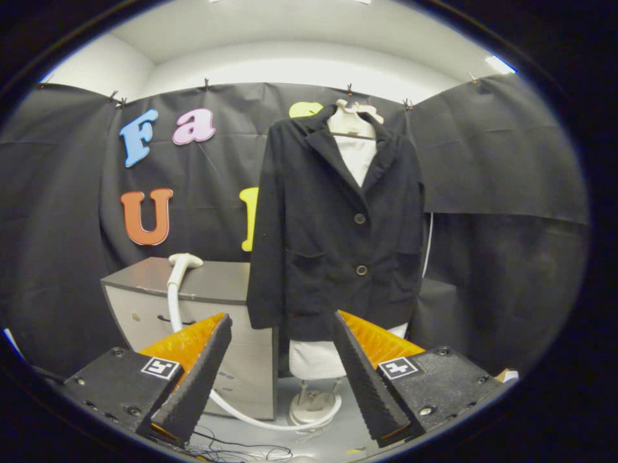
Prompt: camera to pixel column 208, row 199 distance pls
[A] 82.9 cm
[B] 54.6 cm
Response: [A]

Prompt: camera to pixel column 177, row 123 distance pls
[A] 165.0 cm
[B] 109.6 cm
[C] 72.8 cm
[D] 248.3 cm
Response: [C]

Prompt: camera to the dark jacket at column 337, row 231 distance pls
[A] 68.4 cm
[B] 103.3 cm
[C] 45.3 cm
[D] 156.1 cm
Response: [C]

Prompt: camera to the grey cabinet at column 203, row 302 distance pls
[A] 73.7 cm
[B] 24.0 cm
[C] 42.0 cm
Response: [C]

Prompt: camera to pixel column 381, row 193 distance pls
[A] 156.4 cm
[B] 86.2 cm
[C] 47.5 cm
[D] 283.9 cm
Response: [C]

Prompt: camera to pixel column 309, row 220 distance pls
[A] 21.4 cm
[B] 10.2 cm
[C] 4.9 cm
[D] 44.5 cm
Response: [D]

